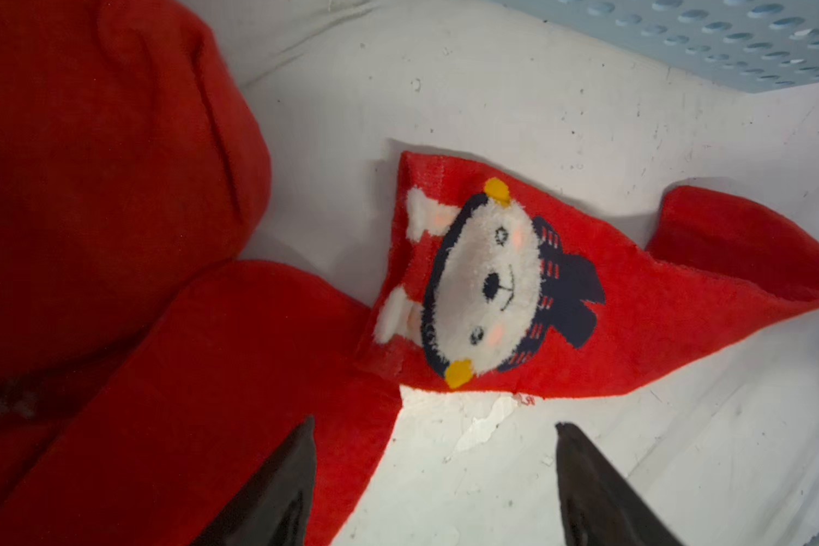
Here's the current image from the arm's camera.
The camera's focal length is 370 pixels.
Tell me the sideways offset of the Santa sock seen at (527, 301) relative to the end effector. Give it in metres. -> Right 0.033 metres.
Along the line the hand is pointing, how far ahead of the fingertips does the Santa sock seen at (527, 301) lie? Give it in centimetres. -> 5.4 centimetres.
